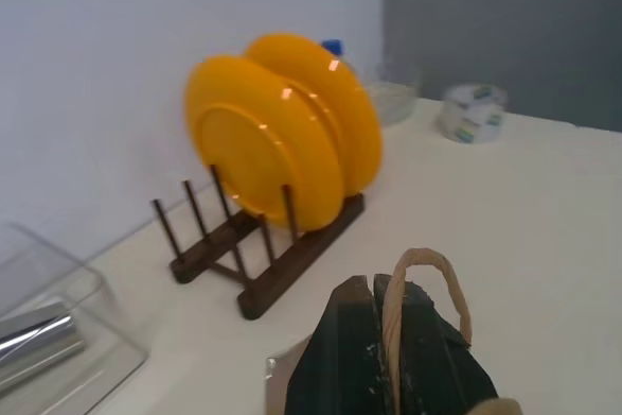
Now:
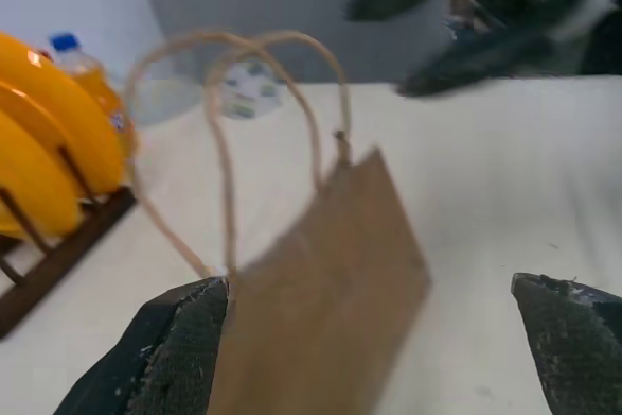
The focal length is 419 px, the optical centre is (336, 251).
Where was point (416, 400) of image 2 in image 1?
out of view
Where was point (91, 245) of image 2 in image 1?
[327, 245]
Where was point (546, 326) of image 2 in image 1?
on the gripper
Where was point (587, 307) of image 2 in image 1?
on the gripper
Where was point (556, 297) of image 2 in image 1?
on the gripper
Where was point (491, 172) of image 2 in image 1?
out of view
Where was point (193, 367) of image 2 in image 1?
on the gripper
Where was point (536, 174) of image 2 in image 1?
out of view
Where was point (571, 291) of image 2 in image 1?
on the gripper
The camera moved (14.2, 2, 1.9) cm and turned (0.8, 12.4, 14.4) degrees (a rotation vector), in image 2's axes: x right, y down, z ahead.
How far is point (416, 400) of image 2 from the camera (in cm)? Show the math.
In image 1: out of view, so can't triangulate
Depth ≈ 25.3 cm
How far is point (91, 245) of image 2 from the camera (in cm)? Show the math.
In image 1: (327, 245)
Lens distortion: small
Corrected for the turn = (327, 245) rotated by (-0.8, -12.4, -14.4) degrees = (235, 265)
Shift in x = 235 - 91 = 144 px
Pixels from centre = 235 - 336 = -101 px
Depth = (focal length · move right - pixels from centre · move ahead) / shift = (419 · 14.2 - (-101) · 1.9) / 144 = (5949.8 - (-191.9)) / 144 = 6141.7 / 144 = 42.7 cm
